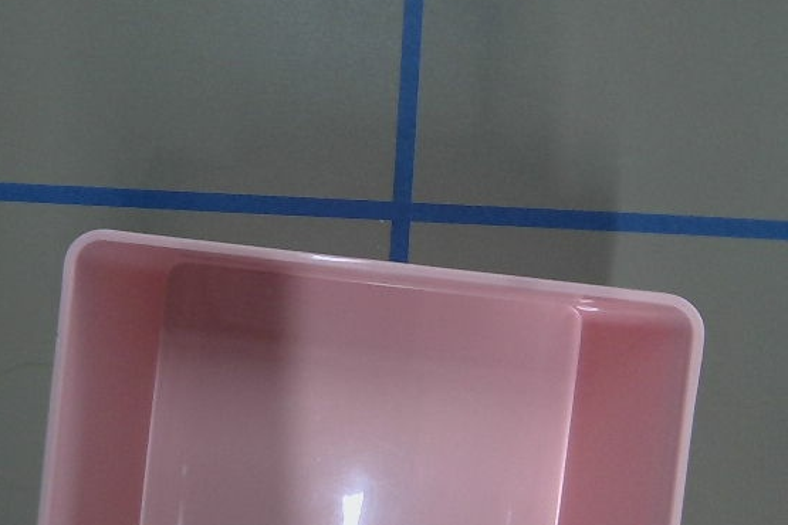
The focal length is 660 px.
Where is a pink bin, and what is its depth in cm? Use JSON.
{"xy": [294, 433], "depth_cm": 35.0}
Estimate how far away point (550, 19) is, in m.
0.345
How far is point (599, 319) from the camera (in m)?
0.330
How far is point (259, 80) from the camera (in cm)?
35.2
